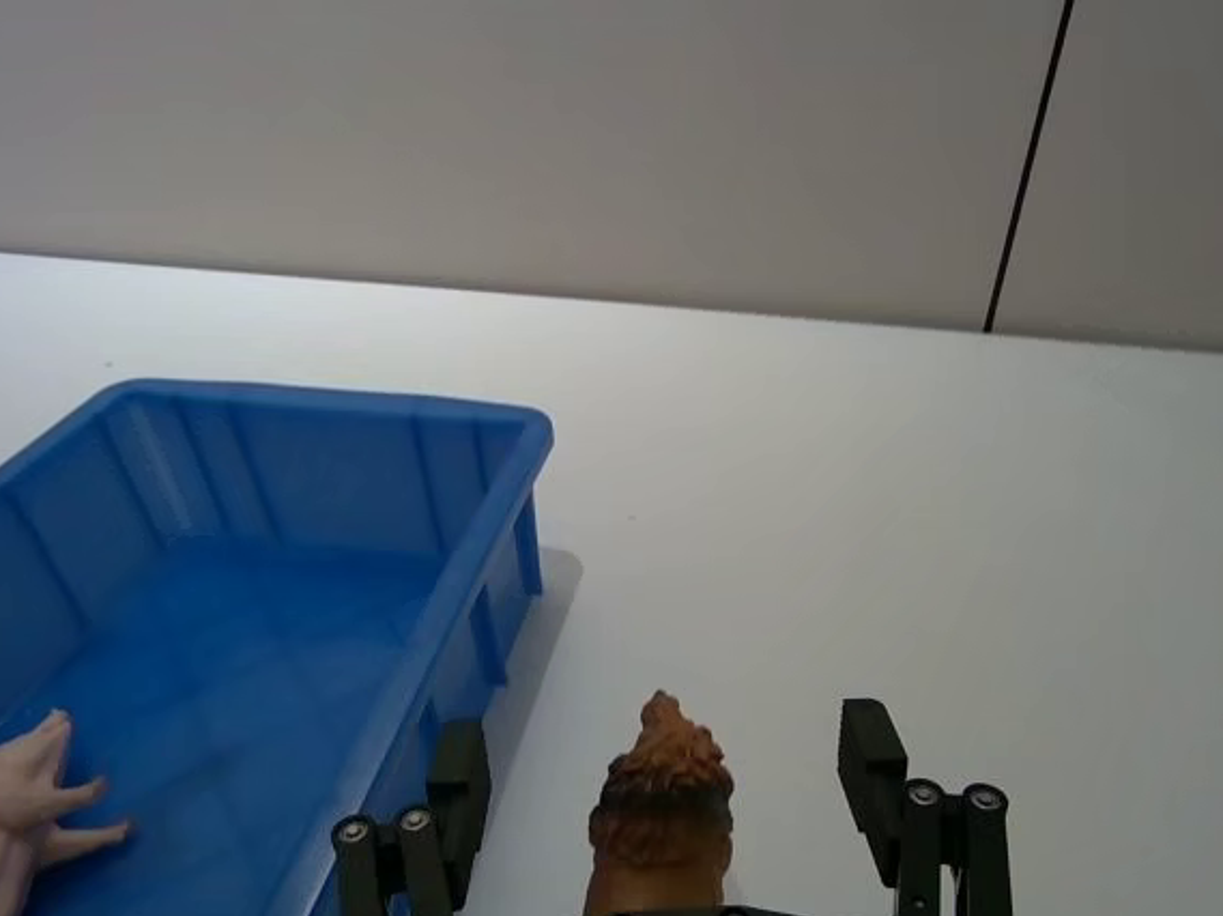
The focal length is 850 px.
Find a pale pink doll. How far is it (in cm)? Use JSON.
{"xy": [9, 863], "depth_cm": 22.1}
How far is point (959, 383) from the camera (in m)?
0.457
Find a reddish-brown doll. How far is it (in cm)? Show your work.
Location: (658, 807)
Edge pixels: (599, 803), (730, 812)
Apparent size = √((730 − 599)² + (812 − 803)²) = 131 px
True size ≈ 3.0 cm
Depth = focal length × true size / apparent size = 850 × 3.0 / 131 = 19.5 cm
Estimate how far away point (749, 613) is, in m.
0.331
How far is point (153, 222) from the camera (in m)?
0.595
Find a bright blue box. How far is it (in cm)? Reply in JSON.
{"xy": [323, 407], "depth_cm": 31.3}
